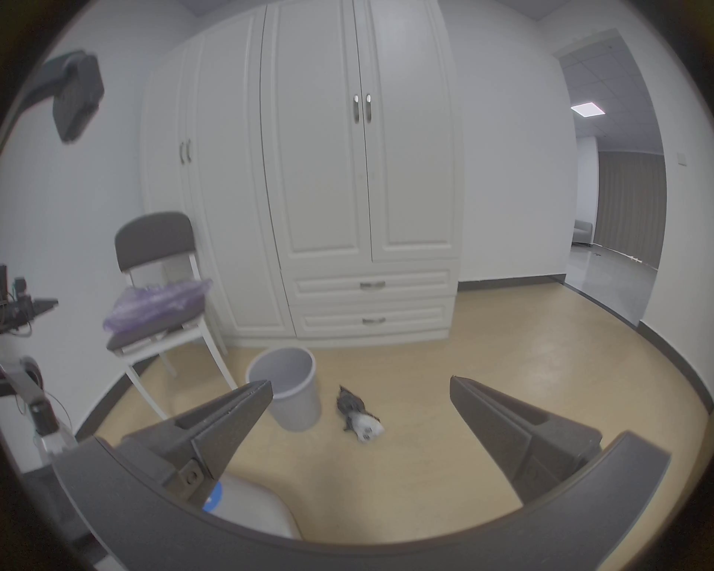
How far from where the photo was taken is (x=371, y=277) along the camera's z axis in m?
0.824

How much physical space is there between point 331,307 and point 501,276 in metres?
1.464

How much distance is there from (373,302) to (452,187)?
0.590 metres

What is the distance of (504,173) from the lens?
3.547 feet

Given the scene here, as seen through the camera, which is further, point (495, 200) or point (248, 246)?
point (495, 200)

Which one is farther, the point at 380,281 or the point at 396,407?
the point at 380,281

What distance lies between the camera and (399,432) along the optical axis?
0.545 meters

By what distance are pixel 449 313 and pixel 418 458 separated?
651 mm

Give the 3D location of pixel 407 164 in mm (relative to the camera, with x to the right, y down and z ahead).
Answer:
(191, -459, 641)

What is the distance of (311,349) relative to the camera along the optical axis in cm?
98.2

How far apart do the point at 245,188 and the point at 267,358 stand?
2.193ft

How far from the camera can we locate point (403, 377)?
0.772 m

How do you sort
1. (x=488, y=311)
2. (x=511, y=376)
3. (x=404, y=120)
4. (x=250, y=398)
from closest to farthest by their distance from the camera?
1. (x=250, y=398)
2. (x=404, y=120)
3. (x=511, y=376)
4. (x=488, y=311)

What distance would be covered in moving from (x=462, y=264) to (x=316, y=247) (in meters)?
1.152

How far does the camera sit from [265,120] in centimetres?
55.9

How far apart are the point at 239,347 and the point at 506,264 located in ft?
6.741

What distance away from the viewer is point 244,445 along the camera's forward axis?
49.3 centimetres

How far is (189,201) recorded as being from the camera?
0.671 meters

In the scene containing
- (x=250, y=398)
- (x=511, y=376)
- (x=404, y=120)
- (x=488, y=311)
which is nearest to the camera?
(x=250, y=398)

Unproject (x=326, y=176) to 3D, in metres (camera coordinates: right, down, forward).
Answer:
(-0.115, -0.411, 0.663)

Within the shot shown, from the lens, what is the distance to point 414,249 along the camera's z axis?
77.5 centimetres

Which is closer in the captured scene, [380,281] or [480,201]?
[380,281]

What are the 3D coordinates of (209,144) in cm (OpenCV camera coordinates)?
(-63.2, -60.4, 57.8)
